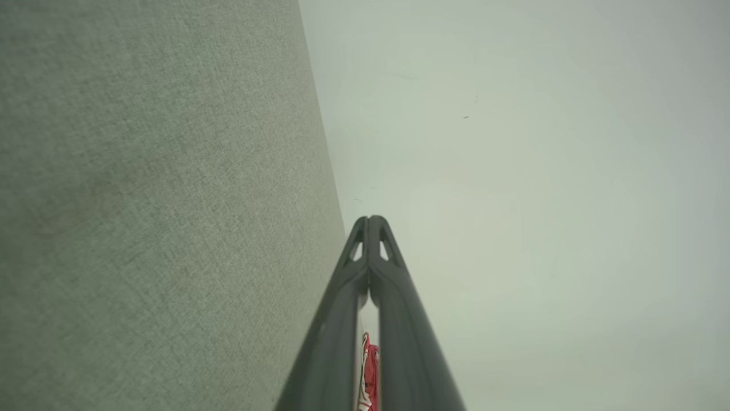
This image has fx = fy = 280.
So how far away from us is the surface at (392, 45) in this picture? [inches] 16.5 inches.
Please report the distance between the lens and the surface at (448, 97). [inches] 17.4 inches.
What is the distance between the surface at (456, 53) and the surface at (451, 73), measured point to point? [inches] 1.1 inches.
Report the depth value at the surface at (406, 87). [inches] 17.2 inches.
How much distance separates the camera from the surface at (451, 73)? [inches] 16.7 inches.
